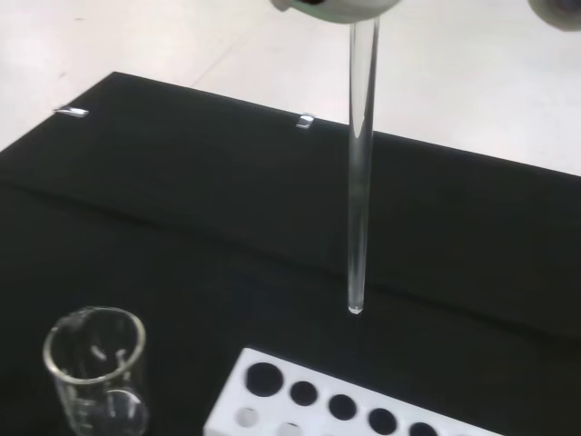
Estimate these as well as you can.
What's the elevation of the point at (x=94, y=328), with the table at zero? Its height is 7.7 cm.
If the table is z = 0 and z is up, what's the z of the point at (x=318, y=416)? It's 7.6 cm up.
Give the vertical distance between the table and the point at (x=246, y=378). Its height is 7.6 cm.
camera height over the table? It's 43.0 cm up.
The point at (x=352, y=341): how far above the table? Its height is 0.0 cm.
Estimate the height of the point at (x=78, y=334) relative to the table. Its height is 7.7 cm.
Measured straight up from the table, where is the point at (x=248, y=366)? Its height is 7.7 cm.
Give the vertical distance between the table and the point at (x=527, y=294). It's 0.0 cm up.
